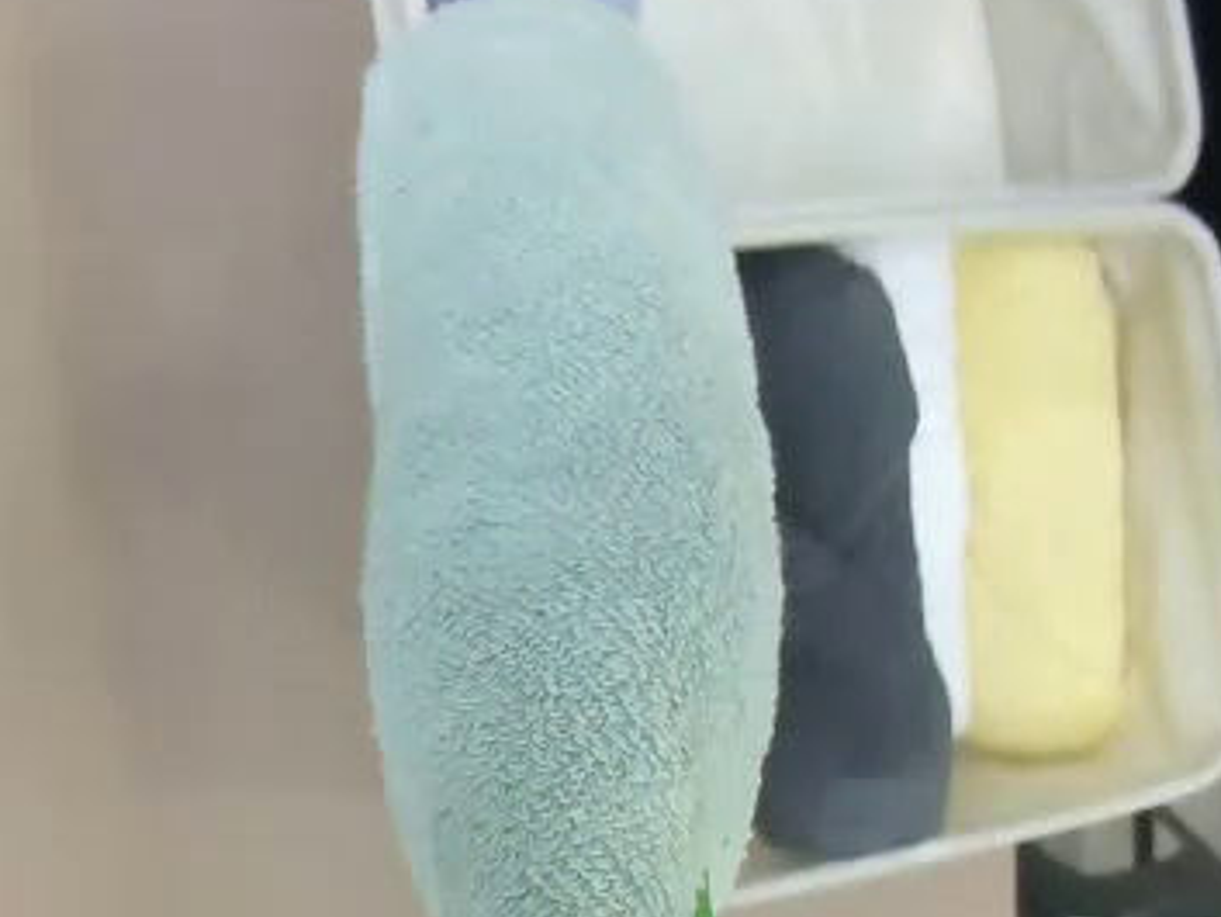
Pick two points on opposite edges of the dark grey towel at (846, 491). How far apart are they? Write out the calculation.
Real span: about 20.3 cm
Edge pixels: (839, 255), (858, 854)
Span in pixels = sqrt((858 - 839)^2 + (854 - 255)^2) = 599 px
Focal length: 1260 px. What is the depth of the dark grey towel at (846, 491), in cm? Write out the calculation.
Distance = focal length * real span / span in pixels = 1260 * 20.3 / 599 = 42.7 cm
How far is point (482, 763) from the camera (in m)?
0.12
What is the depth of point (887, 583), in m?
0.40
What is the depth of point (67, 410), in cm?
49.3
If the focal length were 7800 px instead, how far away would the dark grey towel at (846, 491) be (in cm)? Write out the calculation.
Distance = focal length * real span / span in pixels = 7800 * 20.3 / 599 = 264.3 cm
